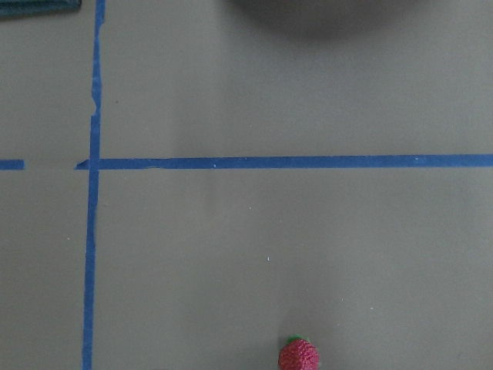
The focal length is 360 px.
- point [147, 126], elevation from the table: 0.000 meters.
